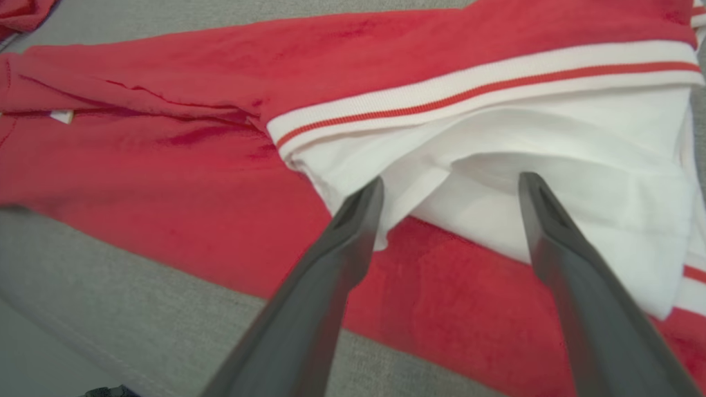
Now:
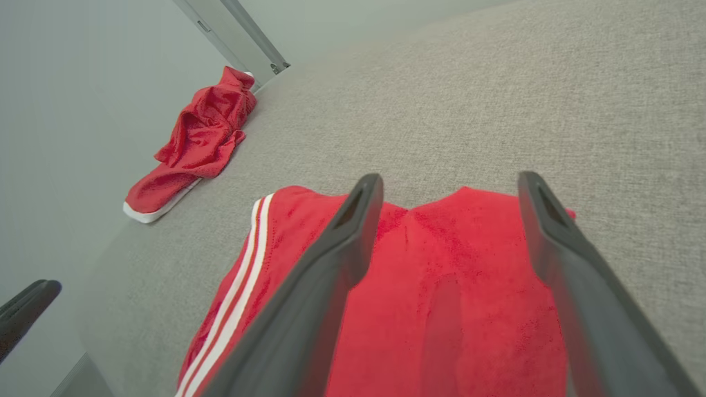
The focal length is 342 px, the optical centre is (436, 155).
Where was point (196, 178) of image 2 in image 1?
[10, 32]
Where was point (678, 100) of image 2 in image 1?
out of view
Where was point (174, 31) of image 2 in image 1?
out of view
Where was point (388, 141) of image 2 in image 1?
out of view
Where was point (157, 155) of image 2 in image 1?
out of view
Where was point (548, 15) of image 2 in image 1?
out of view
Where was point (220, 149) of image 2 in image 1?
[38, 1]
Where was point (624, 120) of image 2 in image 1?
out of view
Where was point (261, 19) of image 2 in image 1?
out of view
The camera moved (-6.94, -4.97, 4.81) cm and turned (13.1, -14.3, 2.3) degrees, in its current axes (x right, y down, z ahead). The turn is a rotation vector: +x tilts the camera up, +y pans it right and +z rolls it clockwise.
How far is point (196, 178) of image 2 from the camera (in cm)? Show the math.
Same point in image 1: (10, 32)
Lens distortion: too large to triangulate
Depth by eye ≈ 38.6 cm
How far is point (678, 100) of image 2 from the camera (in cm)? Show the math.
Same point in image 1: out of view, so can't triangulate
Depth by eye ≈ 17.8 cm
